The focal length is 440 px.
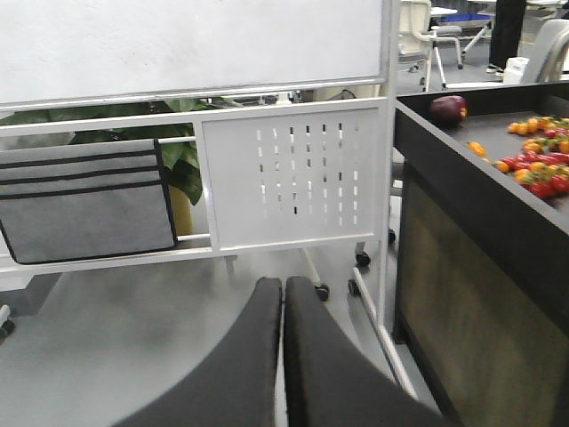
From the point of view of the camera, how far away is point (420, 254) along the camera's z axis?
1.094m

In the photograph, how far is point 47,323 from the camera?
1.552m

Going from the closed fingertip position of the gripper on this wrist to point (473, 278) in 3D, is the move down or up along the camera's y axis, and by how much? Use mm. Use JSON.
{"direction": "down", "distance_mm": 122}

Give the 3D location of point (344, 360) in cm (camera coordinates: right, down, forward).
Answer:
(1.0, 2.8, 7.8)

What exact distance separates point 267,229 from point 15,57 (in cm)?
67.4

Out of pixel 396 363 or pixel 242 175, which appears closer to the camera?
pixel 242 175

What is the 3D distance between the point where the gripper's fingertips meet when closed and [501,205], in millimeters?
588

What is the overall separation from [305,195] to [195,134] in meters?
0.310

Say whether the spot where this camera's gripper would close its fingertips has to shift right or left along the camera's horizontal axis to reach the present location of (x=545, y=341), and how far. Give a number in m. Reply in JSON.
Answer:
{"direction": "right", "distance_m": 0.378}

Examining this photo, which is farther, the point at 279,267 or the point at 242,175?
the point at 279,267

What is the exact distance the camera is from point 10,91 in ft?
3.086

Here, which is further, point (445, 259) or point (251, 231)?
point (251, 231)

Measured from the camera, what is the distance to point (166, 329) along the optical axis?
1.492m

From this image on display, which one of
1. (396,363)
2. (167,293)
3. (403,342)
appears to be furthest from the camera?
(167,293)

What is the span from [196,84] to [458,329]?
771 mm

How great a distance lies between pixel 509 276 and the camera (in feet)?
2.339

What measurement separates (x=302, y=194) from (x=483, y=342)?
20.27 inches

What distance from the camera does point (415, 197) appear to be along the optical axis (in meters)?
1.074

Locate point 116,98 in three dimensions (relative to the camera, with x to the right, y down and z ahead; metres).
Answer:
(-0.368, -0.221, 0.964)

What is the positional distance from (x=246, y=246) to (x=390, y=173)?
41.4cm

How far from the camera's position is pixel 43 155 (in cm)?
99.4

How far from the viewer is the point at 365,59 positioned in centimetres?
99.2

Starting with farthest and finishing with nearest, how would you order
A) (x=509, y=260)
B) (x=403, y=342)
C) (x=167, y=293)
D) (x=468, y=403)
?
(x=167, y=293), (x=403, y=342), (x=468, y=403), (x=509, y=260)

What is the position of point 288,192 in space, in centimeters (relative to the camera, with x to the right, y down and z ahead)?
(0.7, -1.7, 110.7)

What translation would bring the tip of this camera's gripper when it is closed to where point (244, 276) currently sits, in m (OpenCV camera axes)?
(-0.162, 0.276, 1.627)

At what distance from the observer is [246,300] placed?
63.31 inches

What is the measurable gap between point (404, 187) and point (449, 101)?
233mm
